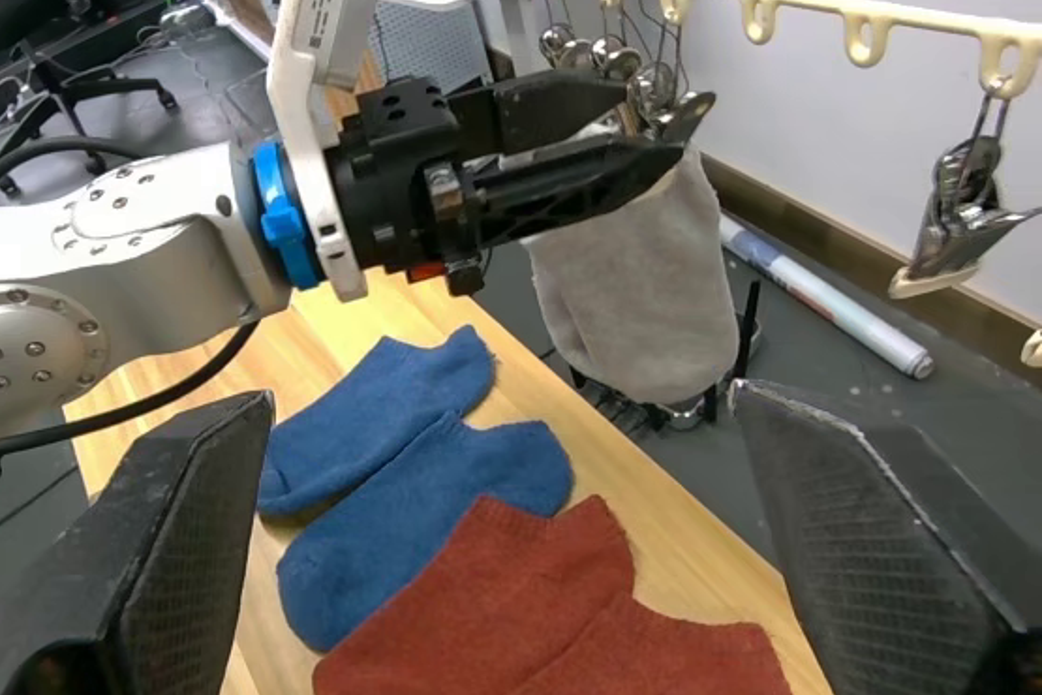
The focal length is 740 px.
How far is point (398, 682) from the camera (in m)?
0.334
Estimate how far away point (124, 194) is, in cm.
23.2
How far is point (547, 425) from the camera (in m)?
0.431
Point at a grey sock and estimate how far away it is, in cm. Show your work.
Location: (639, 286)
Endpoints: (549, 331), (723, 260)
Span in the image = √((723 − 549)² + (331 − 260)²) = 188 px
Physical span ≈ 9.4 cm
Distance from the camera = focal length × physical span ÷ span in the image = 740 × 9.4 ÷ 188 = 37.0 cm
